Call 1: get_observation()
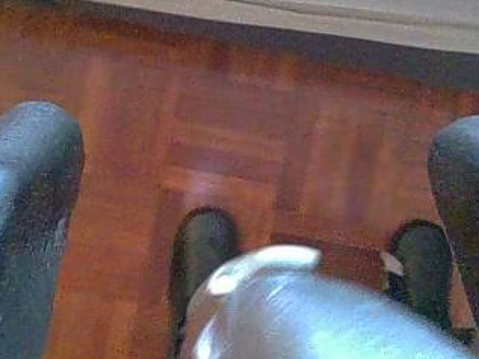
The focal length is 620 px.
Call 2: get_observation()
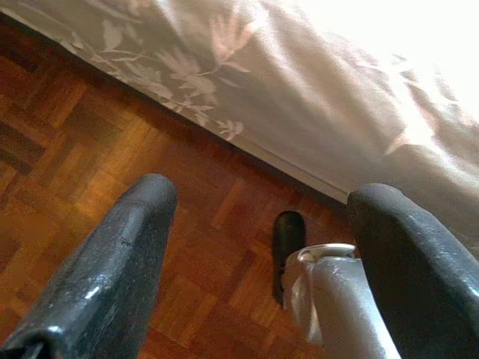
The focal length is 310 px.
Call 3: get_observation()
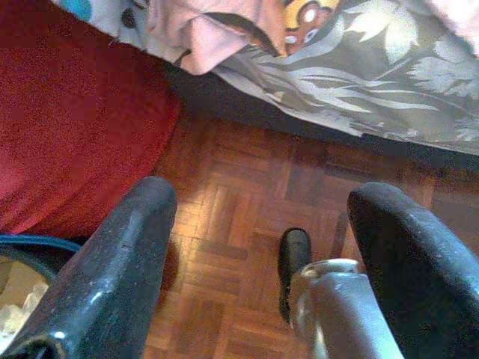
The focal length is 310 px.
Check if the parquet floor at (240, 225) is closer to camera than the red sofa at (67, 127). no
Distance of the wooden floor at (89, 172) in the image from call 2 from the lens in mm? 691mm
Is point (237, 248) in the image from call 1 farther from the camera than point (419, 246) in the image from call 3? yes
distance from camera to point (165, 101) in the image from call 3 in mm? 554mm
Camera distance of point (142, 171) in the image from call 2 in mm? 686mm
